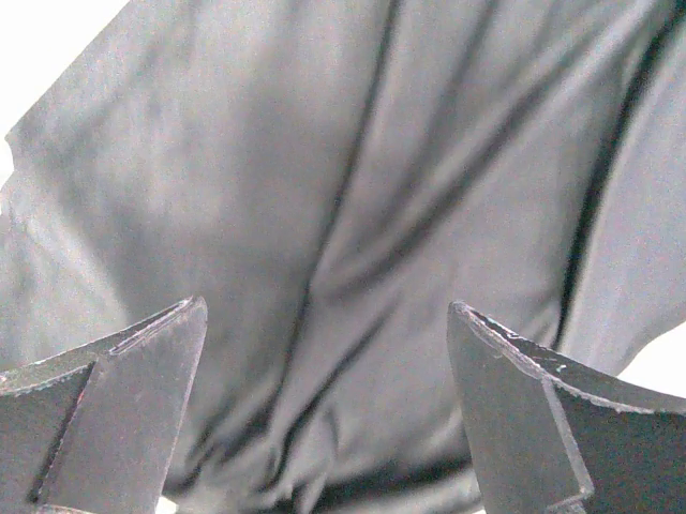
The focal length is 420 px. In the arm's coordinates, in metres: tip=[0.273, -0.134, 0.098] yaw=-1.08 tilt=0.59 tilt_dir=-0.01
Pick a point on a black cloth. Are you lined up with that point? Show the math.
Black cloth: at (334, 170)
Spot straight below the gripper: (282, 235)
Offset right in the image ≈ 0.030 m
Offset up in the image ≈ 0.034 m
Image right, in the arm's axes = (cos(yaw), sin(yaw)) = (cos(-1.08), sin(-1.08)) = (0.471, -0.882)
Image up, in the arm's axes = (-sin(yaw), cos(yaw)) = (0.882, 0.471)
Move = offset right * image right + offset up * image up = 0.030 * (0.471, -0.882) + 0.034 * (0.882, 0.471) = (0.044, -0.010) m
Goal = tip + move = (0.273, -0.134) + (0.044, -0.010) = (0.317, -0.144) m
Length of the move = sqrt(0.044^2 + (-0.010)^2) = 0.045 m
Lined up (within 0.02 m)? 0.045 >= 0.02, so no
